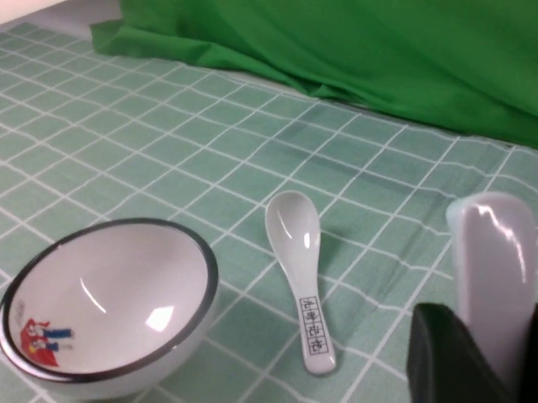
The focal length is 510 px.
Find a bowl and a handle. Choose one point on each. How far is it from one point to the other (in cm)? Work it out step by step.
Bowl: at (105, 315), depth ≈ 28.9 cm
Handle: at (319, 353), depth ≈ 28.1 cm
Offset across the image ≈ 12.2 cm
Depth offset = 28.9 - 28.1 = 0.8 cm
Straight-line distance = sqrt(offset across the image^2 + depth offset^2) = sqrt(12.2^2 + 0.8^2) = 12.2 cm
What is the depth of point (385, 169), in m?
0.41
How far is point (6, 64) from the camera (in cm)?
63.6
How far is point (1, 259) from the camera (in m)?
0.37
